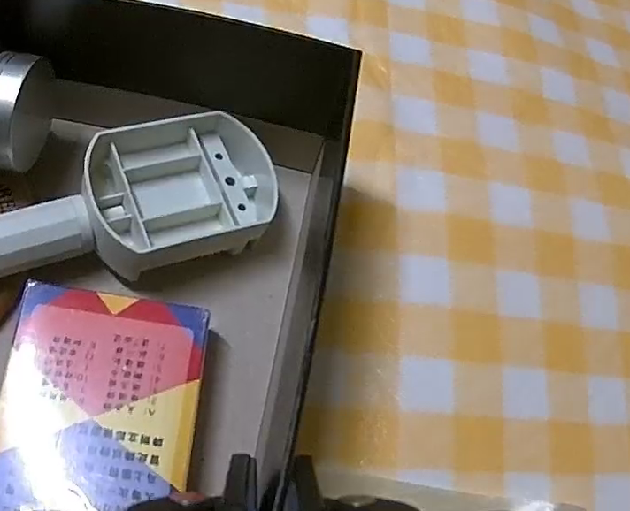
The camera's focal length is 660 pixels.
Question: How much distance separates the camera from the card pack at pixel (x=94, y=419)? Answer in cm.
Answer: That's 17.9 cm.

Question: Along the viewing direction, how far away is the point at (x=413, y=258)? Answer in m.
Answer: Roughly 0.250 m from the viewpoint.

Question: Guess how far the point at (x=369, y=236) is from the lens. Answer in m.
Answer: The camera is 0.250 m from the point at (x=369, y=236).

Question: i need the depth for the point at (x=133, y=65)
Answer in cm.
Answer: Close to 21.8 cm.

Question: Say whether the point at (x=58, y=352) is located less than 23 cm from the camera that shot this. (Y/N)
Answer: Y.

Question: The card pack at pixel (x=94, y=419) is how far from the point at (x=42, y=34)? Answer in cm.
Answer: Approximately 13.2 cm.

